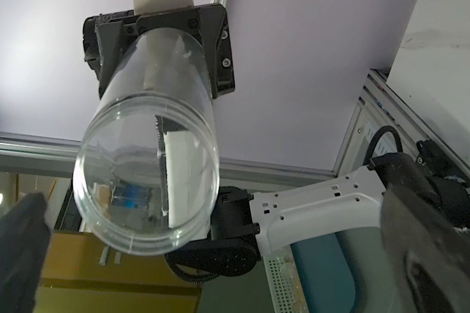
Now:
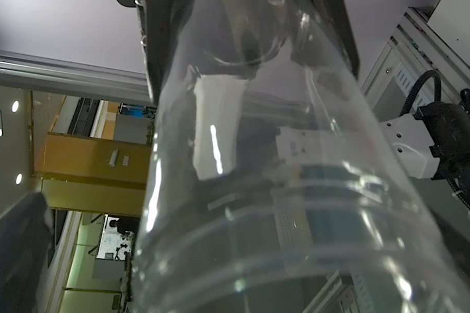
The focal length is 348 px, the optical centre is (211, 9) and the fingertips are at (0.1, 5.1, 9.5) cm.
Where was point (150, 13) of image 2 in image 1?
[104, 71]
